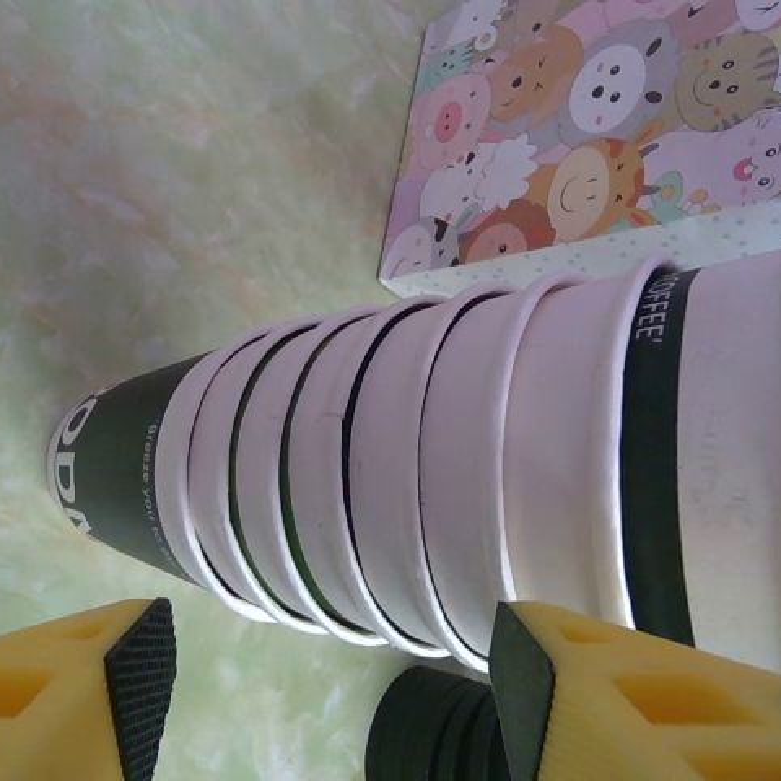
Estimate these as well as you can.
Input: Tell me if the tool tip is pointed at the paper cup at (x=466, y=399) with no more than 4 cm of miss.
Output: Yes.
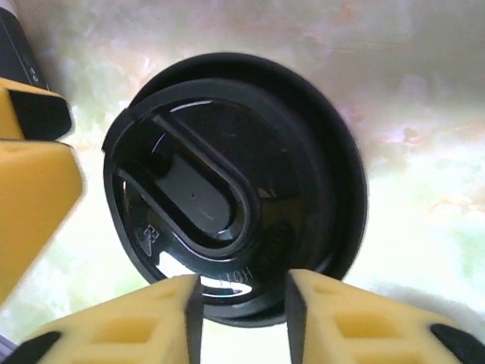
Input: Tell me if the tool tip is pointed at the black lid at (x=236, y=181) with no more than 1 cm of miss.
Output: No.
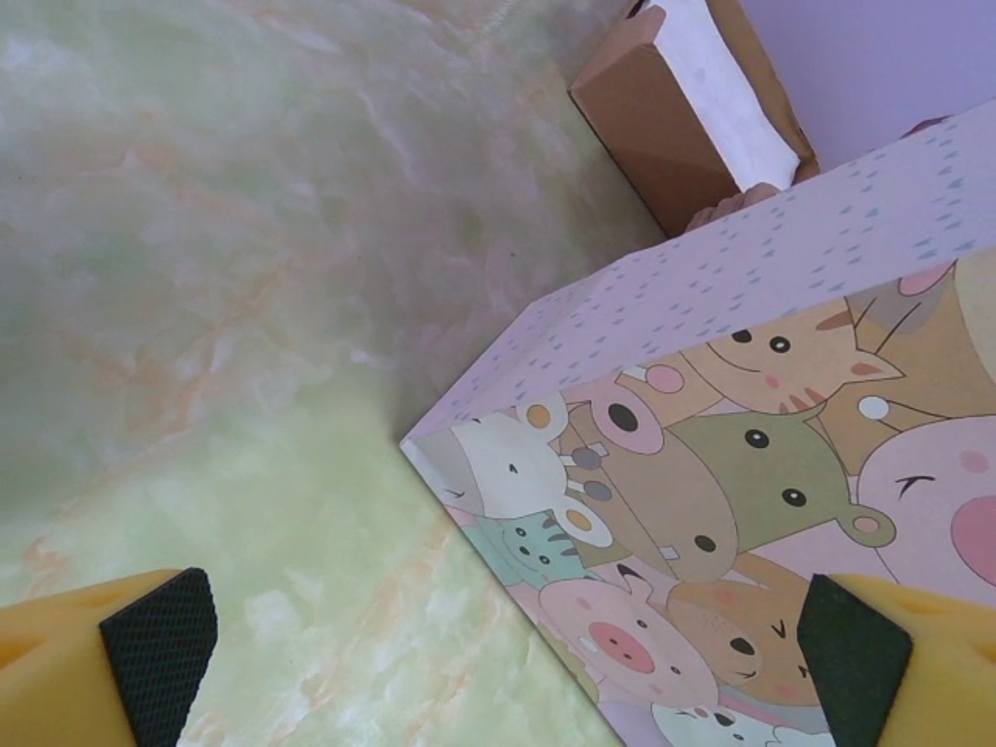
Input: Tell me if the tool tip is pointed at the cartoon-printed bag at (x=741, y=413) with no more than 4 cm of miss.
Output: No.
